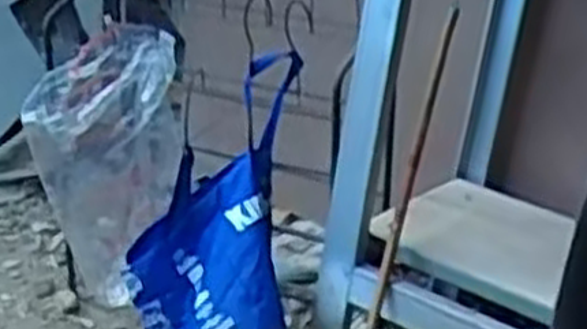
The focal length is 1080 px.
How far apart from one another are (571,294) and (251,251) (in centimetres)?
166.6

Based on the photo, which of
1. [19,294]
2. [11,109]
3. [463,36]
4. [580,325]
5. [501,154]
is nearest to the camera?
[580,325]

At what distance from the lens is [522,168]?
2214mm

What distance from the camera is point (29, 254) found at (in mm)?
2632

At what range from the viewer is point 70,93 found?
2.01 meters

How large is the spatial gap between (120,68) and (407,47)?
0.56 meters

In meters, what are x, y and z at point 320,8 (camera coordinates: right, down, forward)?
(0.048, -0.287, 2.016)

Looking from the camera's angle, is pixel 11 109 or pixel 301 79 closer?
pixel 301 79

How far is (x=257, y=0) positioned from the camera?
1.98 metres

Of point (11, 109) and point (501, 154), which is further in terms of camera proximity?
point (11, 109)

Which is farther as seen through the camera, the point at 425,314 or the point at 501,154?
the point at 501,154

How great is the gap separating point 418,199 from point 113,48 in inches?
25.07

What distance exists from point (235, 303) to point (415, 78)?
1.669ft

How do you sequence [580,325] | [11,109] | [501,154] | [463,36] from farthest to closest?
[11,109], [501,154], [463,36], [580,325]

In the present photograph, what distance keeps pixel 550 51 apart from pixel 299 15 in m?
0.50

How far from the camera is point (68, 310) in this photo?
2.41m

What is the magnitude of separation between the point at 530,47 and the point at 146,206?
32.03 inches

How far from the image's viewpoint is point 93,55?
2017 millimetres

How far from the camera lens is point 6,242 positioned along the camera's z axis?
2666mm

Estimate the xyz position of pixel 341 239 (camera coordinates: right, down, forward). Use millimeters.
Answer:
(88, 137, 1968)

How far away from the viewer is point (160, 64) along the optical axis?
2.02 metres

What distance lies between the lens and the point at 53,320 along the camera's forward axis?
237.2cm

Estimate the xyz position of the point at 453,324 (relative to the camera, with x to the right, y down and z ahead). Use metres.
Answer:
(0.268, 0.268, 1.812)
